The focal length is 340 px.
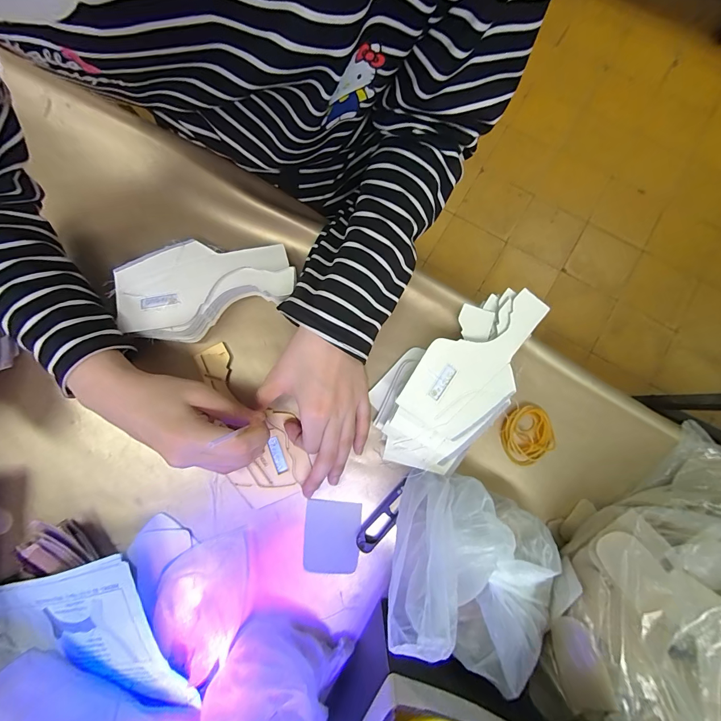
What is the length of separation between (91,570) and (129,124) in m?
0.438

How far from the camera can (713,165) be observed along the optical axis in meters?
0.984

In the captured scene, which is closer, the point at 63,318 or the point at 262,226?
the point at 63,318

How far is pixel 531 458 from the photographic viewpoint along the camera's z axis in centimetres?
32.8

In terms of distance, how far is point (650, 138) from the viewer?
3.494 feet

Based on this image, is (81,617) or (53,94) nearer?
(81,617)

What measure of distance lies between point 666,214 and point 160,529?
144.1 centimetres

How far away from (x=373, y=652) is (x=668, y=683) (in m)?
0.206

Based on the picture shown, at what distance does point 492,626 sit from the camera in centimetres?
24.0

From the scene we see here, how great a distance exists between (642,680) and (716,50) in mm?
1752

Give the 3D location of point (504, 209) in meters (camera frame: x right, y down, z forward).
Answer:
(0.465, -0.487, 1.078)

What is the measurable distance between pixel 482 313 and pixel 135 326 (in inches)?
13.33

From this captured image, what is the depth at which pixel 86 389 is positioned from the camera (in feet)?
0.912

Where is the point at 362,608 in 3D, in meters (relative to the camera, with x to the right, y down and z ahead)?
(0.002, 0.226, 0.316)

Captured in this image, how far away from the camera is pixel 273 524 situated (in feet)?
1.065

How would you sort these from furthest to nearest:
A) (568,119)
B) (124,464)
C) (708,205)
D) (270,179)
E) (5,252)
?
(568,119)
(708,205)
(270,179)
(124,464)
(5,252)

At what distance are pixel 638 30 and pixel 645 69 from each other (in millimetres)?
142

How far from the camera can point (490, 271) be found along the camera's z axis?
3.549 feet

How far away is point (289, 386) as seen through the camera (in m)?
0.308

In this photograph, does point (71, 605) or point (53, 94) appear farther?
point (53, 94)

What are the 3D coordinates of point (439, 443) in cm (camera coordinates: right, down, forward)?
(7.1, 7.4, 30.5)

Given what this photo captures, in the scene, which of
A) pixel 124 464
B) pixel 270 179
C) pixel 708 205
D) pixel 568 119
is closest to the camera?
pixel 124 464

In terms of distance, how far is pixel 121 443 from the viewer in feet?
1.115
